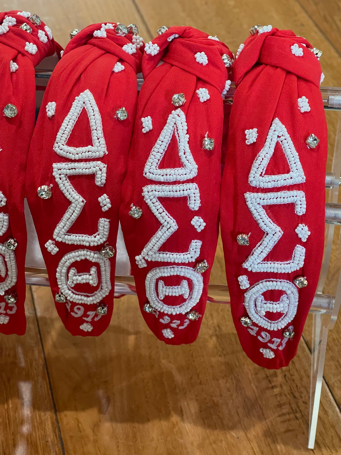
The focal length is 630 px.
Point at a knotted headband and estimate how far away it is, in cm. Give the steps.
Location: (275, 192)
Endpoints: (269, 367), (278, 31)
Span in pixels = sqrt((278 - 269)^2 + (367 - 31)^2) = 336 px
Physical span ≈ 15.5 cm
Depth = focal length * physical span / span in pixels = 630 * 15.5 / 336 = 29.1 cm
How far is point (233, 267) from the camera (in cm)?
30.2
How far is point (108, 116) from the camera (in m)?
0.293
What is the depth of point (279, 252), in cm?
29.5
